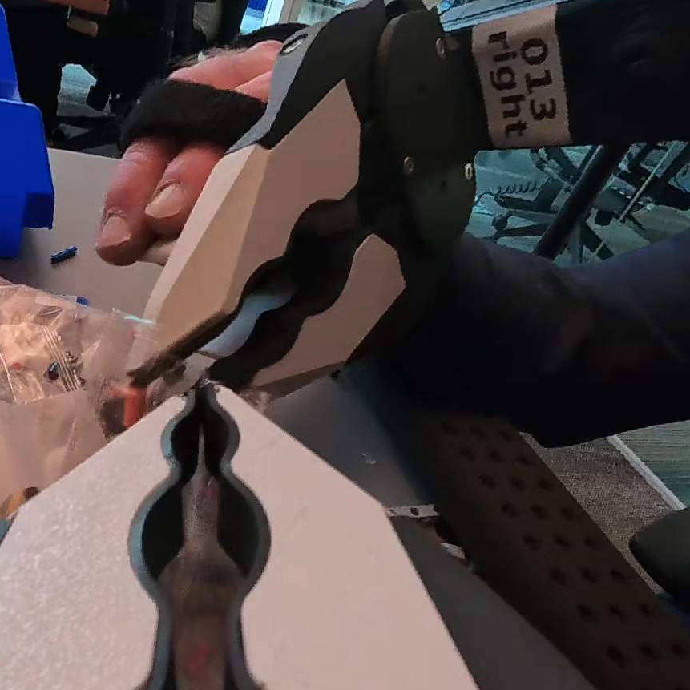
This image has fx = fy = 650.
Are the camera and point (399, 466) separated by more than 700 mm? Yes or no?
no

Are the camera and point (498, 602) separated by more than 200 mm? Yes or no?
no

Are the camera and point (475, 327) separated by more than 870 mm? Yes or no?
no

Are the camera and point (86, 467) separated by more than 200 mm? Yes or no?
no

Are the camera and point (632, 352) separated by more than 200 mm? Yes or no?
yes

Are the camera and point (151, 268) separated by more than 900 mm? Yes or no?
no

